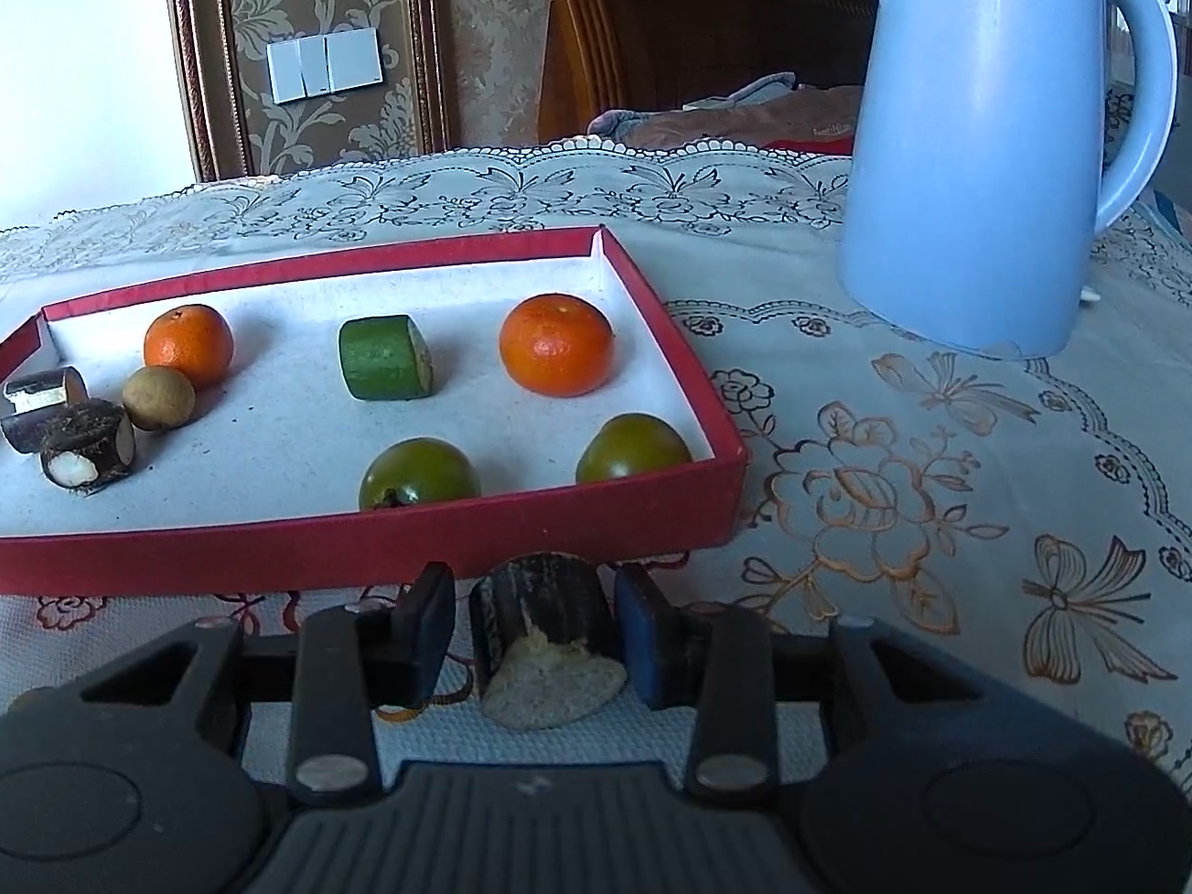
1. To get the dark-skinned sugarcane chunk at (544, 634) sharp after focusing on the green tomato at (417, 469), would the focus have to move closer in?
Yes
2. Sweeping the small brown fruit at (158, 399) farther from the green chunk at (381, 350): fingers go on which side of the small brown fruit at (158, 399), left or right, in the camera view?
Right
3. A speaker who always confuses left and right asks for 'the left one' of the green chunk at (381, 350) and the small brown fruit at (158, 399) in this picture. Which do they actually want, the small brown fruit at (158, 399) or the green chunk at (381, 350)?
The green chunk
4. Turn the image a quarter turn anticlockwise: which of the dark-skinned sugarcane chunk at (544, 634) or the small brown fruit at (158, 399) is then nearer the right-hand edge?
The dark-skinned sugarcane chunk
